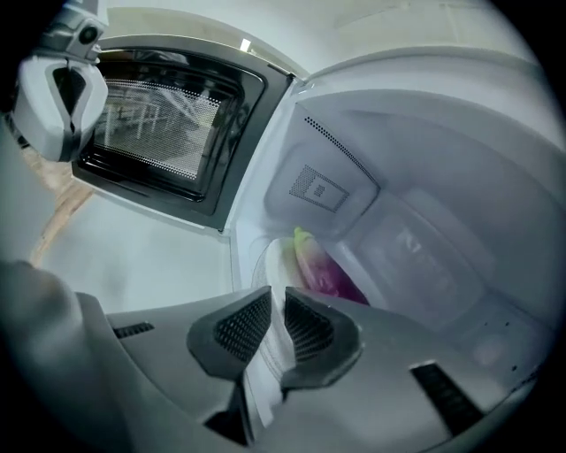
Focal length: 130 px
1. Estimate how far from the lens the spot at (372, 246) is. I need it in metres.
0.268 metres.
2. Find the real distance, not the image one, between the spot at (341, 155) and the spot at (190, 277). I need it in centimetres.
27.1 centimetres.
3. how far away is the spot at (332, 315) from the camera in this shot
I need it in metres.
0.063 metres.
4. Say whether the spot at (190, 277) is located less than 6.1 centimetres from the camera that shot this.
No.
